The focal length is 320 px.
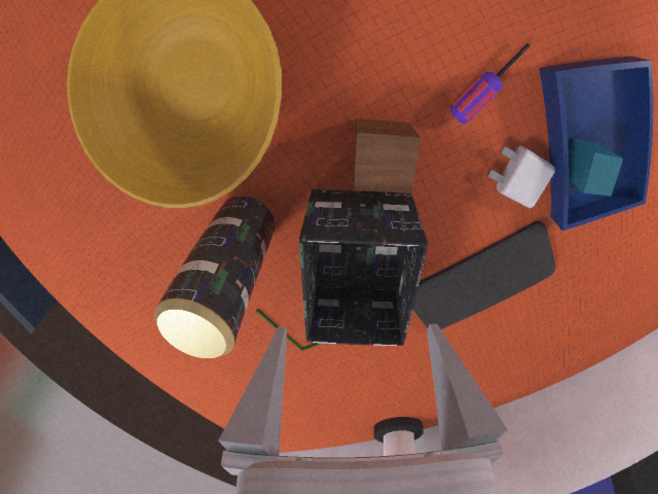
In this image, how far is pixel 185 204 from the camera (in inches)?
8.19

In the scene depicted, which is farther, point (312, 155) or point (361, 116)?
point (312, 155)

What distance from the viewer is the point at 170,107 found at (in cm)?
22.3

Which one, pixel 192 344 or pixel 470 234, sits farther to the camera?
pixel 470 234

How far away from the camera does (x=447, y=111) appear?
0.714 feet

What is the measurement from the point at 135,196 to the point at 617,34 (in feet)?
1.348

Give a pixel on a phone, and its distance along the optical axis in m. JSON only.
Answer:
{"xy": [486, 277], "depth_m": 0.295}

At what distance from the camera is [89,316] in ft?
1.330

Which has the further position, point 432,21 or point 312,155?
point 312,155

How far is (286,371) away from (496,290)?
0.290 metres

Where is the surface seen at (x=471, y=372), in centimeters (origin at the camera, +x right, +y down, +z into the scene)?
(20.2, 17.7, 40.6)

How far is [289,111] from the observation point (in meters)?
0.227

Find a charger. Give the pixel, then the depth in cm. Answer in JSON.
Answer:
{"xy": [522, 176], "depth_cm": 22.3}

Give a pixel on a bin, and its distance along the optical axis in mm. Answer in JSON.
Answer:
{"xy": [360, 274], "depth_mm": 309}

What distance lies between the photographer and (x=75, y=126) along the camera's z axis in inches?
6.83

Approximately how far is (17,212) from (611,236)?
2.431 ft

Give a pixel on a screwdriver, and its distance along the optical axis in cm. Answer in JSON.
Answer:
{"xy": [480, 93], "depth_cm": 19.2}

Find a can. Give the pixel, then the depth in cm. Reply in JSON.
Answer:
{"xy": [217, 280], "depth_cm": 18.4}

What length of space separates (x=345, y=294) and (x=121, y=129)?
0.250 m

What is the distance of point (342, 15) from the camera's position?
18.4 cm

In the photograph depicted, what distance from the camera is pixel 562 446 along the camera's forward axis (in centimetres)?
35.3

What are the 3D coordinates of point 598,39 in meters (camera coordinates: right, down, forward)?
(0.219, -0.168, 0.159)

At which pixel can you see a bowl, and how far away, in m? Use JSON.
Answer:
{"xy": [175, 96], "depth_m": 0.217}
